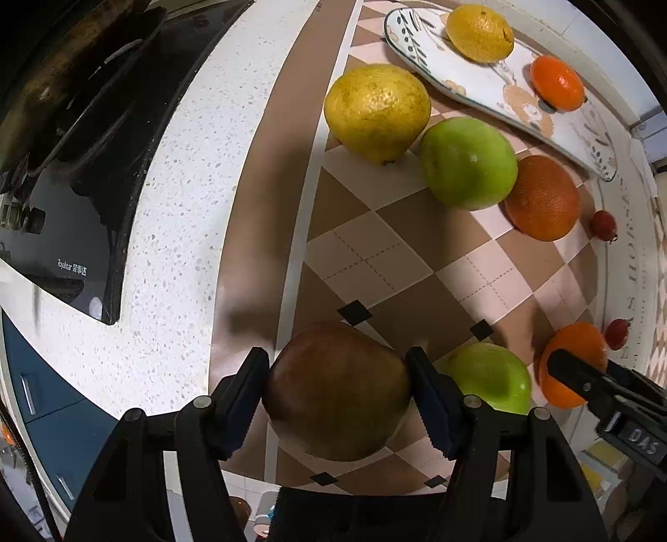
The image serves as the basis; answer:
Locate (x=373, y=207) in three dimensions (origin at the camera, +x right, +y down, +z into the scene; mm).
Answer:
(22, -45, 146)

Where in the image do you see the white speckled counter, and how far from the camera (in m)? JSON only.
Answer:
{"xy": [175, 233], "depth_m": 0.147}

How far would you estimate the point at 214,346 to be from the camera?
144 millimetres

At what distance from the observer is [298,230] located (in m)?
0.146

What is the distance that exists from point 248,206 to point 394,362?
0.121 meters

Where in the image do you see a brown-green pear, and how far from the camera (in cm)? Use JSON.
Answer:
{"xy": [335, 392], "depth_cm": 8.1}

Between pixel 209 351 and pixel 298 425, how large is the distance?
0.302ft

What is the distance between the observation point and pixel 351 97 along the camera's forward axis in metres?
0.100

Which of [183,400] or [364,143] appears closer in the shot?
[364,143]

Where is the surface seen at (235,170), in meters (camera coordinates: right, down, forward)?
(-0.066, -0.074, 0.147)

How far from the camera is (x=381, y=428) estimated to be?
0.270ft

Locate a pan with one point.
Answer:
(62,70)

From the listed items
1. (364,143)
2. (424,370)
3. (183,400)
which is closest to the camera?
(424,370)

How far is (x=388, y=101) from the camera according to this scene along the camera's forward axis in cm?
9.6

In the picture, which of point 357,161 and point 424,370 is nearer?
point 424,370

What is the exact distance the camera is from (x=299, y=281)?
0.476ft

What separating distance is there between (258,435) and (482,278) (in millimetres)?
179

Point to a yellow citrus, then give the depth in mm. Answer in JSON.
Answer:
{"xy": [377, 111], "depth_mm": 99}

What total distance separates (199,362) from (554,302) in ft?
0.856

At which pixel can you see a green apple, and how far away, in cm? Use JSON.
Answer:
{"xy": [487, 375], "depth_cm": 9.9}

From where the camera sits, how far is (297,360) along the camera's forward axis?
0.089m

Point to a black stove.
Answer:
(84, 187)

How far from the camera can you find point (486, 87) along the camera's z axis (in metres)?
0.142
